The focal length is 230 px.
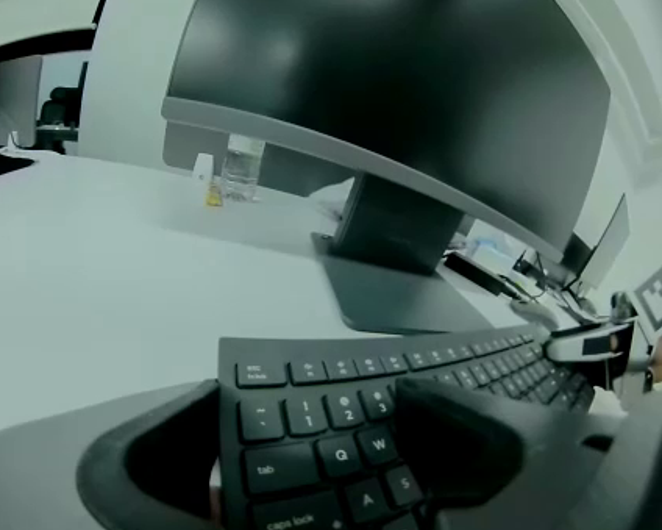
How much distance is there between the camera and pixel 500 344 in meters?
0.153

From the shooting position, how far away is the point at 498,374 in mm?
133

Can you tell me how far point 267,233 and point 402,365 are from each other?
24.1cm

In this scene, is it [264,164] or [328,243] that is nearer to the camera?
[328,243]

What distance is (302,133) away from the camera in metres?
0.155

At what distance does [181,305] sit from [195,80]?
0.515 ft

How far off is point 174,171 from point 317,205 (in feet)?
1.101

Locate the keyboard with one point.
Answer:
(331,493)

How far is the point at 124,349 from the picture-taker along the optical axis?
3.92 inches

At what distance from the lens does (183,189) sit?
0.359 metres

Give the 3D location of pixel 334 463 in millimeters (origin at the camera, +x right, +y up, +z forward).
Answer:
(3, -75, 74)

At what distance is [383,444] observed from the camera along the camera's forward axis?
8.5 cm

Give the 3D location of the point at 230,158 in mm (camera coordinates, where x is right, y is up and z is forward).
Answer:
(-171, 183, 362)

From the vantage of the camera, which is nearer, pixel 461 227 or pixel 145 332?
pixel 145 332

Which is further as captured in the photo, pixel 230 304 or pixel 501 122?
pixel 501 122

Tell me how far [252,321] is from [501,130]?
11.26 inches

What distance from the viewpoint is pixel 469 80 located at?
162 mm

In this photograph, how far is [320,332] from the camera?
6.74 inches
